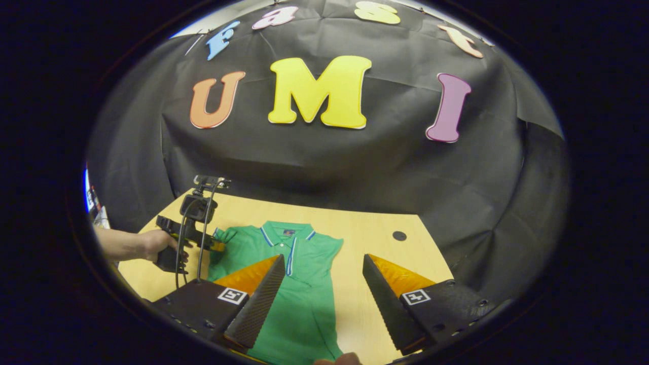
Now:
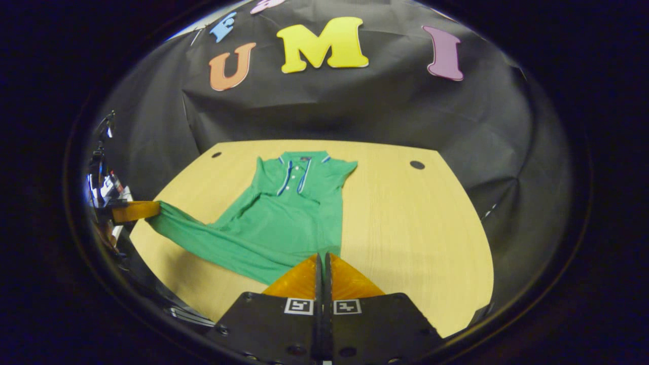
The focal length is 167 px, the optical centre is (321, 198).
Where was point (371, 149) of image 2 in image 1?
[354, 218]
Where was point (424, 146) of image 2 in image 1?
[405, 212]
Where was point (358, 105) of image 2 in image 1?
[345, 171]
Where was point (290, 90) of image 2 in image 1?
[274, 145]
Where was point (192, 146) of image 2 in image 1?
[165, 184]
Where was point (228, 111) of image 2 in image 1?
[205, 155]
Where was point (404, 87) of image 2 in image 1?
[396, 153]
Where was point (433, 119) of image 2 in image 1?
[419, 184]
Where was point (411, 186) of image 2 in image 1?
[395, 264]
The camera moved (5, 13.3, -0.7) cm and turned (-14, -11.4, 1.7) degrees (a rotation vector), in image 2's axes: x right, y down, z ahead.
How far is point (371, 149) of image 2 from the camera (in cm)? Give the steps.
Same point in image 1: (354, 218)
Lens distortion: too large to triangulate
Depth by eye: about 54.4 cm
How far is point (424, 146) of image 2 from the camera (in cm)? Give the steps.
Same point in image 1: (405, 212)
Lens distortion: too large to triangulate
Depth by eye: about 53.3 cm
